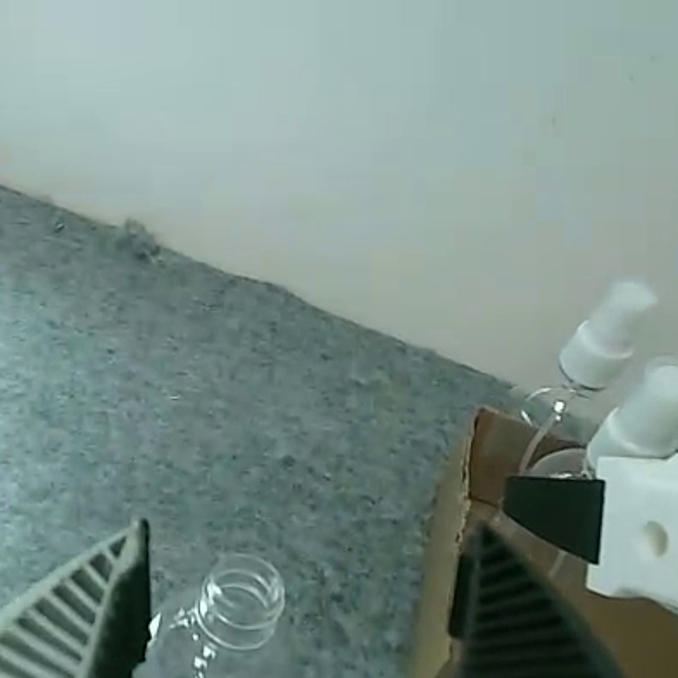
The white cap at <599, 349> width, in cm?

2.0 centimeters.

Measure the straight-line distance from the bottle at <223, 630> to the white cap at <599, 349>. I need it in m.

0.194 meters.

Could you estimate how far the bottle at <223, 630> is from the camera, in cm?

19.6 centimeters.

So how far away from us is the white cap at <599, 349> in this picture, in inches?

11.8 inches.

